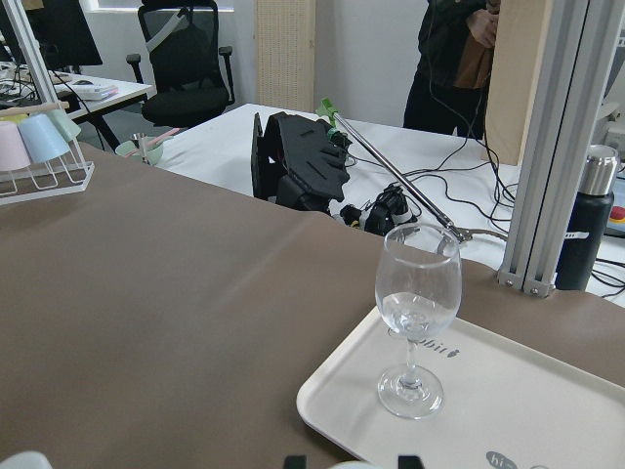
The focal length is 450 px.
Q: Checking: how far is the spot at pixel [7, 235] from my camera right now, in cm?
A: 83.7 centimeters
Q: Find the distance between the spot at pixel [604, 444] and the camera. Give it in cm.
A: 42.5 centimeters
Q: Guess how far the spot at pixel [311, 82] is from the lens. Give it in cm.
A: 274.0 centimeters
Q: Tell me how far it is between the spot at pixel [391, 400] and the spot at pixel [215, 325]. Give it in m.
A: 0.250 meters
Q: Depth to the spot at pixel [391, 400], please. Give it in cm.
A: 48.3 centimeters
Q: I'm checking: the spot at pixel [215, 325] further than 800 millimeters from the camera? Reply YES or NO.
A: NO
